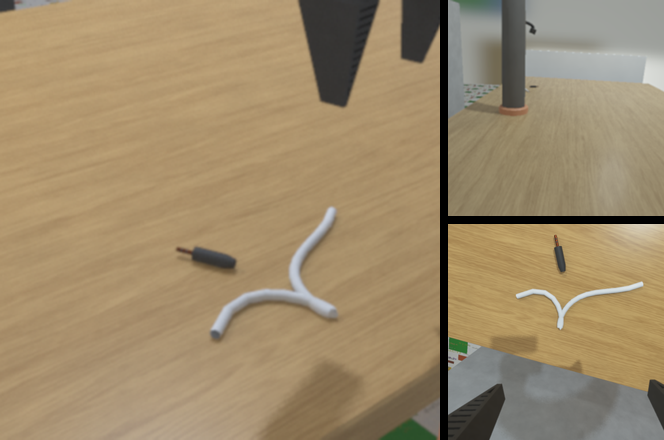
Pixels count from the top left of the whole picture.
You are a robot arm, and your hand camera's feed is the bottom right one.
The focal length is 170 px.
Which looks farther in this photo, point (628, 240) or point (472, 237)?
point (472, 237)

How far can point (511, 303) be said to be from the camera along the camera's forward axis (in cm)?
26.0

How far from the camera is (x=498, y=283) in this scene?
9.92 inches

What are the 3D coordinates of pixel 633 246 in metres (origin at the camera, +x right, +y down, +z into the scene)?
(0.099, -0.109, 0.210)

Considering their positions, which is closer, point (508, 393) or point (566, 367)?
point (566, 367)

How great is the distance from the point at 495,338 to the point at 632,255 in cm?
23.5

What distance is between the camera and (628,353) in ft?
0.85

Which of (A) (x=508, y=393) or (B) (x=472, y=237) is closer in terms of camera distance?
(B) (x=472, y=237)

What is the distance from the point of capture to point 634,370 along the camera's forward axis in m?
0.27

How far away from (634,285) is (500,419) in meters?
0.56

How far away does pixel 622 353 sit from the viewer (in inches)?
10.24

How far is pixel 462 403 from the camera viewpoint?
0.59 meters

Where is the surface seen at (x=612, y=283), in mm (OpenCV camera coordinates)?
(78, -67, 228)

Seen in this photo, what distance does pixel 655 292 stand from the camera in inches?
8.78

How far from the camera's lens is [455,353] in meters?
1.38

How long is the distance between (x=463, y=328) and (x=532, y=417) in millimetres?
433

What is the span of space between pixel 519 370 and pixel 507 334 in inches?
22.65
